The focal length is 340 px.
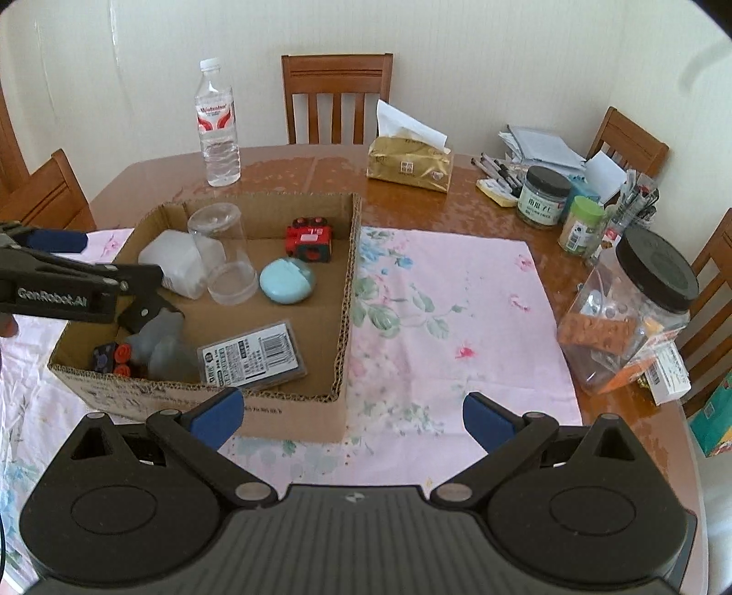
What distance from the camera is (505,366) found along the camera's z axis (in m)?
0.299

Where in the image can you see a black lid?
(657, 268)

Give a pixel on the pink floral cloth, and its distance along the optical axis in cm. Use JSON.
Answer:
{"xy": [458, 298], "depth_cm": 35.7}

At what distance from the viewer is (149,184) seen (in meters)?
0.555

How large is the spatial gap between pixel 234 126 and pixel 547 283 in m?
0.519

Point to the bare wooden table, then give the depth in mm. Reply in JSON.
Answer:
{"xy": [284, 170], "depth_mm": 557}

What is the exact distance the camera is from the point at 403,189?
512mm

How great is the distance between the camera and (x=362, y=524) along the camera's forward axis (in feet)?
0.157

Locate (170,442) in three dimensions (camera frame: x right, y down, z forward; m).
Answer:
(-0.045, 0.031, 0.070)

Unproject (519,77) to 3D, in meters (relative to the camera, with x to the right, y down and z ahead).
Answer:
(0.634, -0.906, 0.958)

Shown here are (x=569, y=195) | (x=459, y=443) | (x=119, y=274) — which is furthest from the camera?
(x=569, y=195)

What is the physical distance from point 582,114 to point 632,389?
1.353 metres

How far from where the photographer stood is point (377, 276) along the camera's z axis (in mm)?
376

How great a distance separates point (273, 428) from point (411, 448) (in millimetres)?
108

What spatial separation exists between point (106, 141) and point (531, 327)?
1.804m

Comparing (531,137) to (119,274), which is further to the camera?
(531,137)

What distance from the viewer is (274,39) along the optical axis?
0.907 m

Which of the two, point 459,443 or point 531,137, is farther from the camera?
point 531,137

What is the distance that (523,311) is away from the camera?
344 mm

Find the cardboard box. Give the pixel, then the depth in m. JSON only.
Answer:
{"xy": [348, 293], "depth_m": 0.252}

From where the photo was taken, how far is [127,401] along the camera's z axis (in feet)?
0.720
